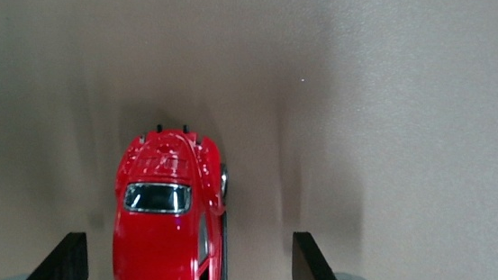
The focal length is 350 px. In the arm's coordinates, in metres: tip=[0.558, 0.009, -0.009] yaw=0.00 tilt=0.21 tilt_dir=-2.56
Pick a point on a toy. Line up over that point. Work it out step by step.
Toy: at (167, 235)
Going straight down, the gripper lands at: (190, 239)
Gap right in the picture ~ 0.000 m
Gap up in the picture ~ 0.025 m
Picture right, in the arm's axes = (cos(yaw), sin(yaw)) = (cos(0.00), sin(0.00)) = (1.000, 0.000)
Picture up, in the arm's axes = (-sin(yaw), cos(yaw)) = (0.000, 1.000)
Move = gap right * picture right + gap up * picture up = 0.000 * (1.000, 0.000) + 0.025 * (0.000, 1.000) = (0.000, 0.025) m
Target = tip + move = (0.558, 0.009) + (0.000, 0.025) = (0.558, 0.034) m
Length of the move = sqrt(0.000**2 + 0.025**2) = 0.025 m
Lined up before moving (within 0.02 m)? 0.025 >= 0.02, so no
